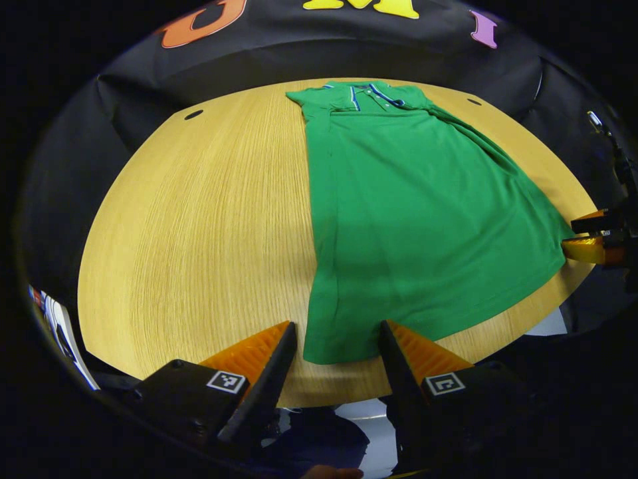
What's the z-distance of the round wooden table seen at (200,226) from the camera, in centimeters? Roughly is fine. 19
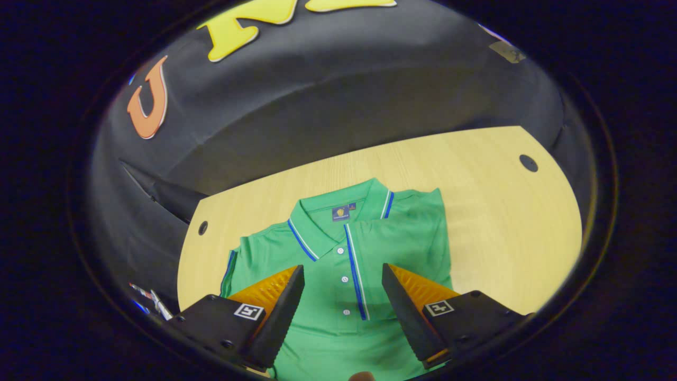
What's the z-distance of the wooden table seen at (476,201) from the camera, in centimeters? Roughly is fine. 20
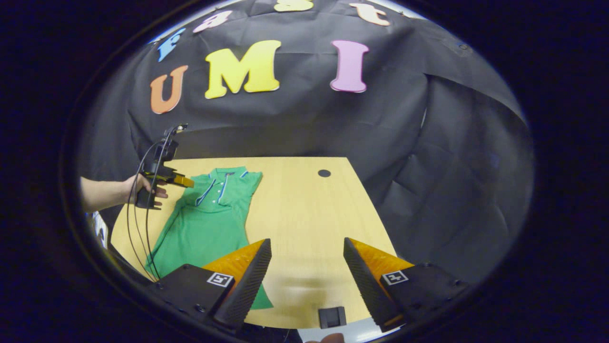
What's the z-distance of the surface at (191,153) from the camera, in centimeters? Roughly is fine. 67
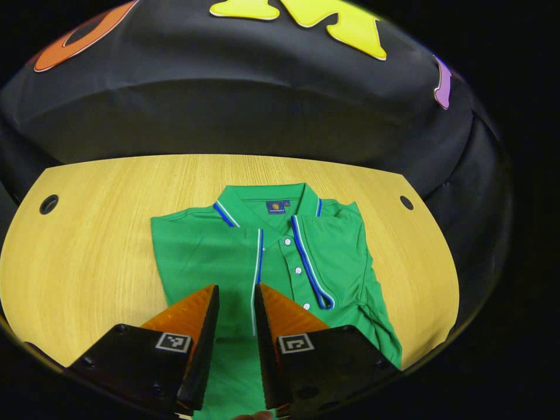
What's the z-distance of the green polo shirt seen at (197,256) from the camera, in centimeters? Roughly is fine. 19
